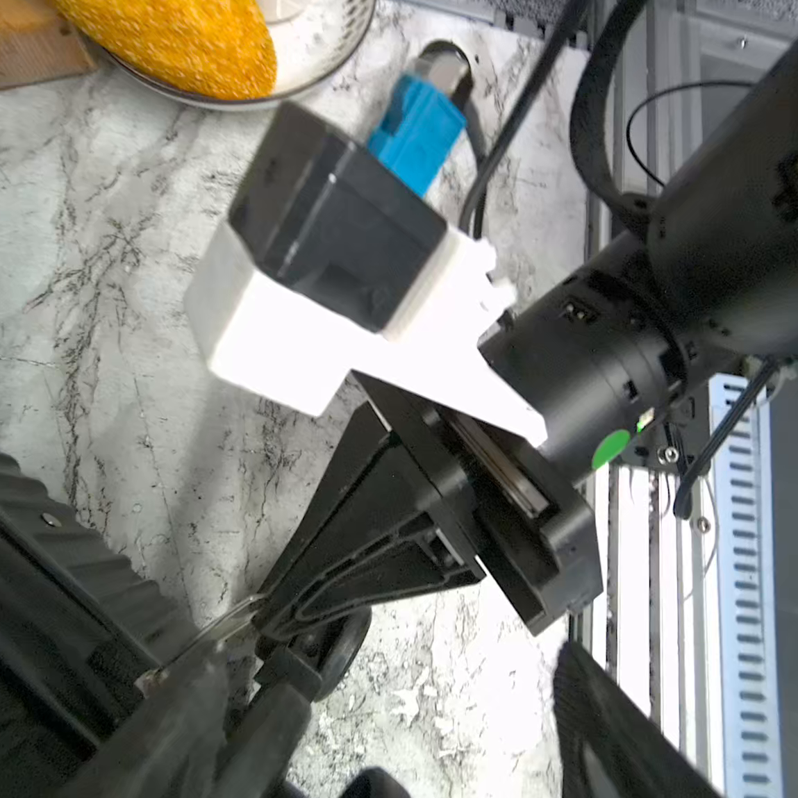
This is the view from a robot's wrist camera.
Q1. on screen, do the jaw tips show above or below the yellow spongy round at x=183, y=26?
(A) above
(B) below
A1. B

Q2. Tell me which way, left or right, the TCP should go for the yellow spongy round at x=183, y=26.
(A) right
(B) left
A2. B

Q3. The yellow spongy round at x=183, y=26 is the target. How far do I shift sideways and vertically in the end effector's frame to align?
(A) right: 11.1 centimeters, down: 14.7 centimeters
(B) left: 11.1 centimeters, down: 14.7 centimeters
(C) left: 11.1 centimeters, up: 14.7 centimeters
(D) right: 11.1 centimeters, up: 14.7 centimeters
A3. C

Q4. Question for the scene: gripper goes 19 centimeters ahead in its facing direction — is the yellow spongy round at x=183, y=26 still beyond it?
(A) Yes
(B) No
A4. A

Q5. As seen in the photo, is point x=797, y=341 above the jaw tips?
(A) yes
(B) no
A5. A

